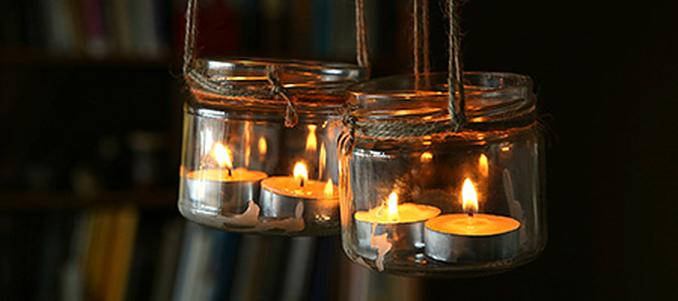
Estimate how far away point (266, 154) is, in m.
0.632
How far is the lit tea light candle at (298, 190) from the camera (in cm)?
62.5
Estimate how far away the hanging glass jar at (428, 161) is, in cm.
57.0
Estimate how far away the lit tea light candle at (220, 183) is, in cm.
63.1
